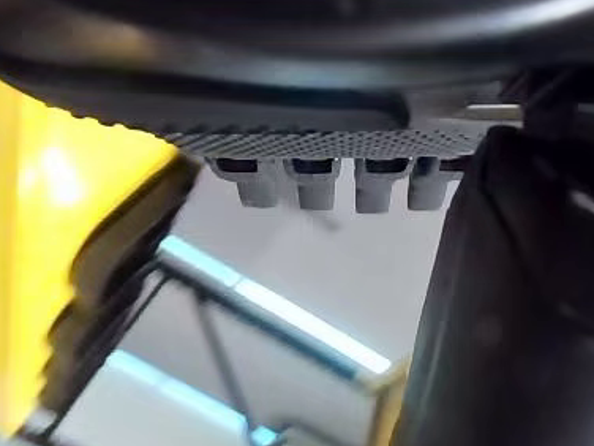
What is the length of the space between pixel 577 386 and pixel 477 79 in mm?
33

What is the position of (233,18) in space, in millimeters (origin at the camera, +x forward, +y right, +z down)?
(47, -6, -19)

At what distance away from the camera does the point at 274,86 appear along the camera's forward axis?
5.4 centimetres

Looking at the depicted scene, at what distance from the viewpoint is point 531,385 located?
46 millimetres

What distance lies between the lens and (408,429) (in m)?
0.07

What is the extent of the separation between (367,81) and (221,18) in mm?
16

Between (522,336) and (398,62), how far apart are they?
3.1cm

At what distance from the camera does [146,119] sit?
7.0 cm

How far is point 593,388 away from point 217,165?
83mm

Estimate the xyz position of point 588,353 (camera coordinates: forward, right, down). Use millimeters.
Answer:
(42, 28, 13)

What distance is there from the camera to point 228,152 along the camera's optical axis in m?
0.09

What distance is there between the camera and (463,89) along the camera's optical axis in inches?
2.07

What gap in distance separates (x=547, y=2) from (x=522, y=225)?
0.02 m

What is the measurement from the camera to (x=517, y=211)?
0.05m

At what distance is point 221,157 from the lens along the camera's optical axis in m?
0.10

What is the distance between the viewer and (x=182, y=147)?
0.09 metres

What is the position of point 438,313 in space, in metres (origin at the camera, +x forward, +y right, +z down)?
(0.061, 0.019, 0.012)

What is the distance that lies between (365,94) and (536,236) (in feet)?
0.08
